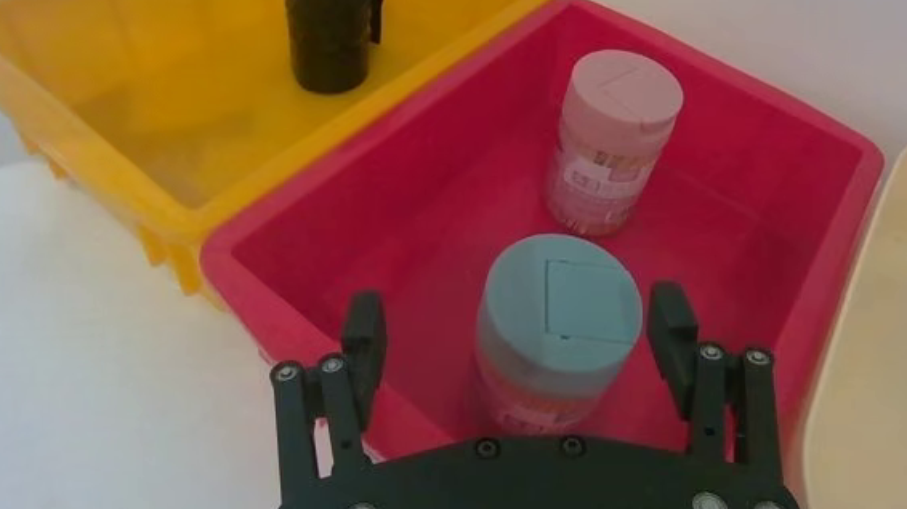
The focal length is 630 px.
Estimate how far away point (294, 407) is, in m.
0.139
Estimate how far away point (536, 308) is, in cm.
18.7
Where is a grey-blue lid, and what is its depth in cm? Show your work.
Pixel: (561, 304)
Edge pixels: (486, 284), (633, 343)
Size in the image = sqrt((633 - 486)^2 + (343 - 284)^2) = 158 px
Physical size: about 4.6 cm
Depth = focal length * physical size / size in the image = 630 * 4.6 / 158 = 18.3 cm
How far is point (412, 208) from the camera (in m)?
0.300
